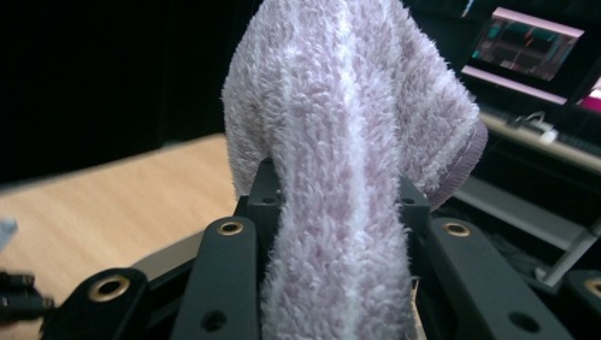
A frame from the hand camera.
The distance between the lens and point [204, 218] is 439 millimetres.
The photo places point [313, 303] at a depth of 64 millimetres.
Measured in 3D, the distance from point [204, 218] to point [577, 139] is 1510 millimetres.
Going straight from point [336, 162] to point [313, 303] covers 32 millimetres.
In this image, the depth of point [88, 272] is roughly 319 millimetres.
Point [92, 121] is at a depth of 1225 millimetres.
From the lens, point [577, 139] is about 1242 millimetres away.
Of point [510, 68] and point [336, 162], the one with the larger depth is point [510, 68].
